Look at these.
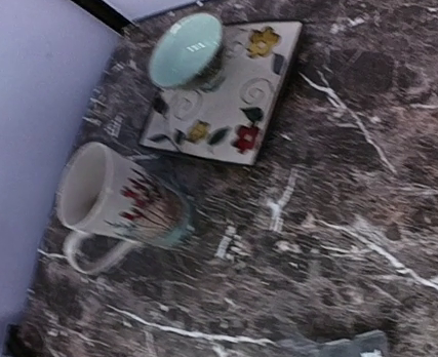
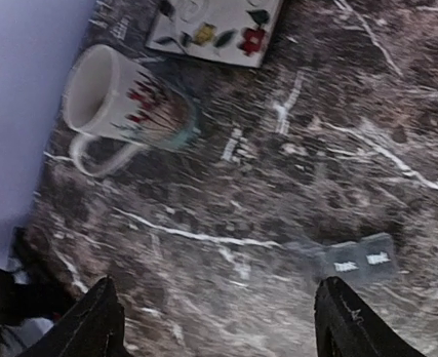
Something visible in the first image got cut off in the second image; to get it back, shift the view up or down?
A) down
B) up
B)
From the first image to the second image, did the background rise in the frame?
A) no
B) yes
B)
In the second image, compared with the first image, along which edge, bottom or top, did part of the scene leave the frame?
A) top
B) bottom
A)
